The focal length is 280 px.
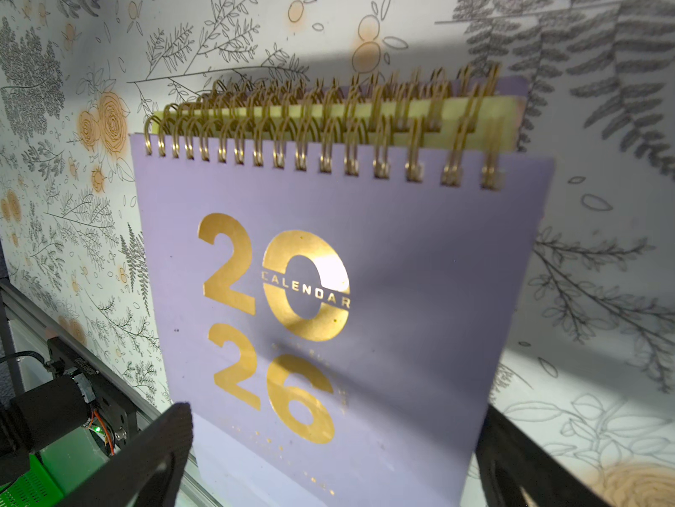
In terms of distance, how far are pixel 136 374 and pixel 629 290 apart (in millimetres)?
372

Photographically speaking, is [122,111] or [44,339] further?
[44,339]

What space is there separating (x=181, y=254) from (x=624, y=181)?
16.4 cm

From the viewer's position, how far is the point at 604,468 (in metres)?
0.113

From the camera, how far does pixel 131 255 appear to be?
241 millimetres

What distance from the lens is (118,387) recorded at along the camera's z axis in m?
0.310

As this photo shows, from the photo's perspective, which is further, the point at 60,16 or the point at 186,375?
the point at 60,16

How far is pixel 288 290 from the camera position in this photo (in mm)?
100

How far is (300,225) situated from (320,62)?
8.4 centimetres

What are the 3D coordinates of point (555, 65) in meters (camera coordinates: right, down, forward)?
(0.071, -0.057, 0.097)

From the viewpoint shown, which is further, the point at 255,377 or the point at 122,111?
the point at 122,111

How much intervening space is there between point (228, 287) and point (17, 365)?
687 mm

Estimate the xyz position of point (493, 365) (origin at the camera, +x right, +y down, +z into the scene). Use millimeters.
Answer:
(42, 28, 78)

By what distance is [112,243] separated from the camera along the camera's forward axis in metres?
0.254

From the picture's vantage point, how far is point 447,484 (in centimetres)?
9.3

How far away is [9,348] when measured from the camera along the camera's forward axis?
48.6 centimetres

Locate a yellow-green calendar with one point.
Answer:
[506, 122]

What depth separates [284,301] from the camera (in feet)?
0.334
